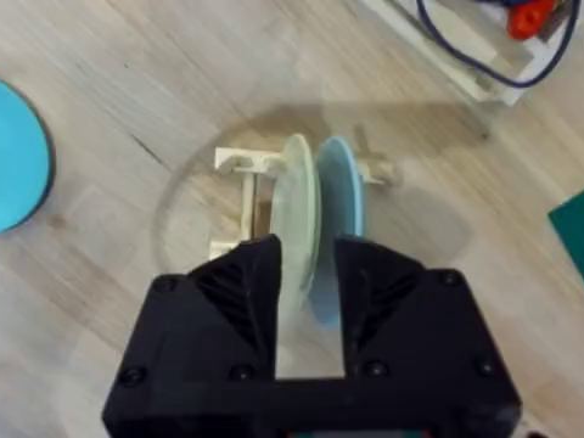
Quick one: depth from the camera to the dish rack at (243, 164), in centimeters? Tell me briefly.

Around 31.0 cm.

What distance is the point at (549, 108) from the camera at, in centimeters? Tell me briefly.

Around 32.6 cm.

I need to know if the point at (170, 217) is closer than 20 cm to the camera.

No

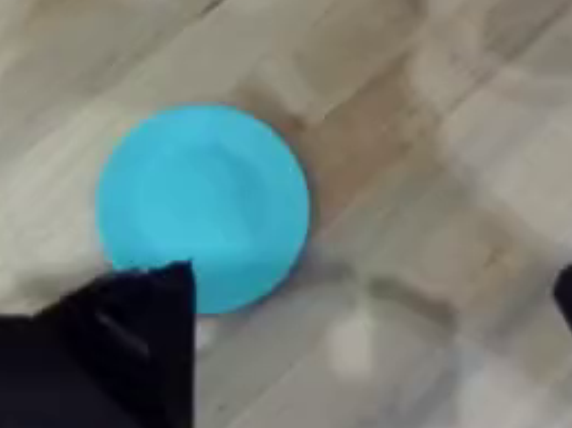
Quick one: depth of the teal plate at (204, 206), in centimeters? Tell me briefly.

Around 43.4 cm.

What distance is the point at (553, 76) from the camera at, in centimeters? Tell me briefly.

Around 48.3 cm.

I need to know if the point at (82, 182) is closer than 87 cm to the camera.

Yes

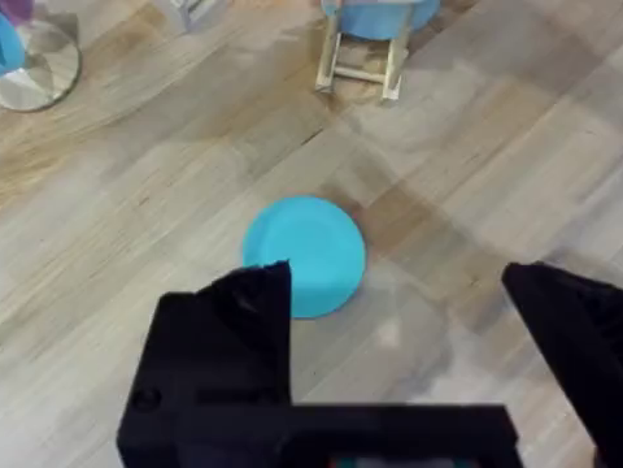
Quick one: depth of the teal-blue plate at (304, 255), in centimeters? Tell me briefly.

Around 44.5 cm.

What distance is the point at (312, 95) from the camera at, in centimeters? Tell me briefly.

Around 48.8 cm.

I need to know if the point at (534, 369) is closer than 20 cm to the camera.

No

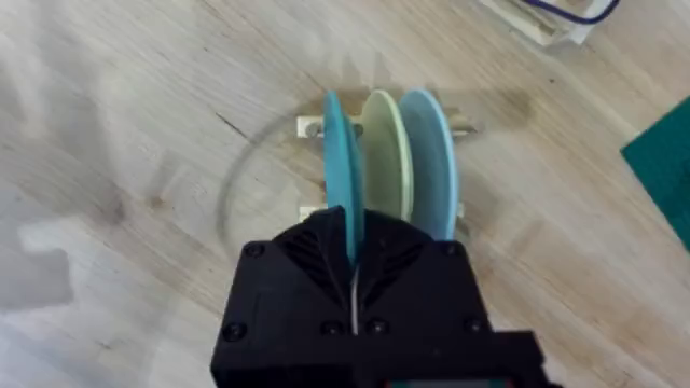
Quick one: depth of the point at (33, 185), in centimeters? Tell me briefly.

Around 29.9 cm.

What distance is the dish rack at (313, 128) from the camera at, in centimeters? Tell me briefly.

Around 28.4 cm.

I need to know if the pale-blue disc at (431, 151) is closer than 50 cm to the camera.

Yes

